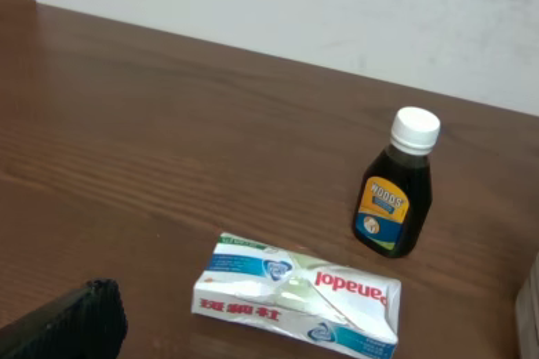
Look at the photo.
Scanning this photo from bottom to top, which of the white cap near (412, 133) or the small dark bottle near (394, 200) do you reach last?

the white cap

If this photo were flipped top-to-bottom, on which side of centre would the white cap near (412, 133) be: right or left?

right

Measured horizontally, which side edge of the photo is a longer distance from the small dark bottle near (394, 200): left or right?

left

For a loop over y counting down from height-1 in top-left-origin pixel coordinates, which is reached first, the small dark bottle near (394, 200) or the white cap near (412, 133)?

the small dark bottle

